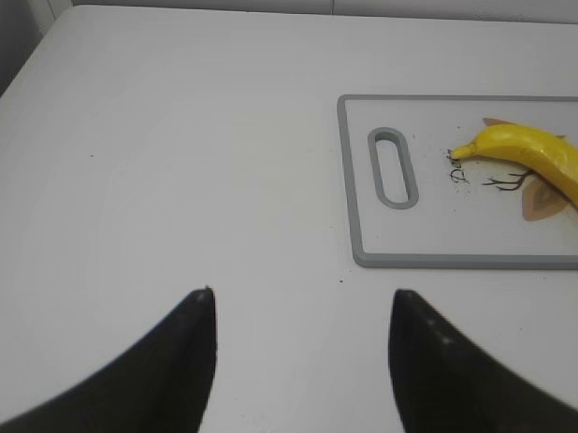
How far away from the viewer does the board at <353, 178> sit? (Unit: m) 0.45 meters.
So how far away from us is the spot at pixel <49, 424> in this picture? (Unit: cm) The camera is 6 centimeters from the spot at pixel <49, 424>.
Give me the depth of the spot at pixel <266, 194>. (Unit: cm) Around 44 centimeters.
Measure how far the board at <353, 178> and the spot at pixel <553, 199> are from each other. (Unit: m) Approximately 0.19 meters.
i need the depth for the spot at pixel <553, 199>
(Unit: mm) I'd say 433 millimeters.
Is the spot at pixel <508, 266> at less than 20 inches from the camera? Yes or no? yes
